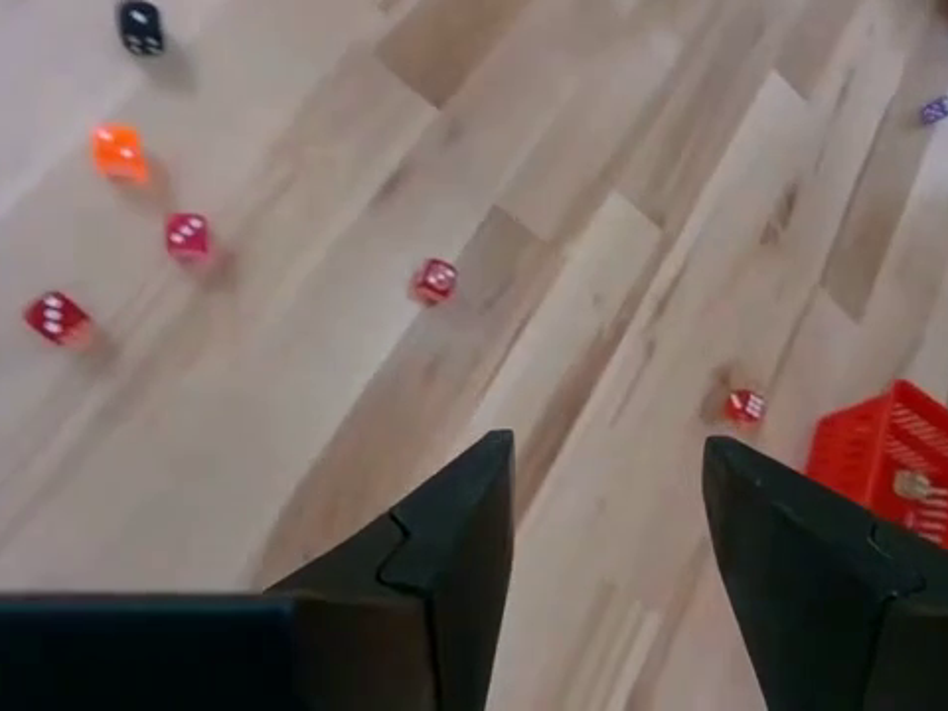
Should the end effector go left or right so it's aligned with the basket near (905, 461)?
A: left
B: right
B

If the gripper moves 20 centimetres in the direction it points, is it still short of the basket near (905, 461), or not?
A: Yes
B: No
A

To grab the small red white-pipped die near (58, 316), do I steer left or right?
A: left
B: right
A

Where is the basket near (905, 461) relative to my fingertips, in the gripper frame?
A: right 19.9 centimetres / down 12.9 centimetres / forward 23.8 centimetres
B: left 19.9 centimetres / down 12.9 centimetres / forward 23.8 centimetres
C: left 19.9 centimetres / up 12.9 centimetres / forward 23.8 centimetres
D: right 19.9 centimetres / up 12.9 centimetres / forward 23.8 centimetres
A

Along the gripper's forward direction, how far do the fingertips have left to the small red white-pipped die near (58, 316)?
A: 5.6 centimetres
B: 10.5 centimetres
B

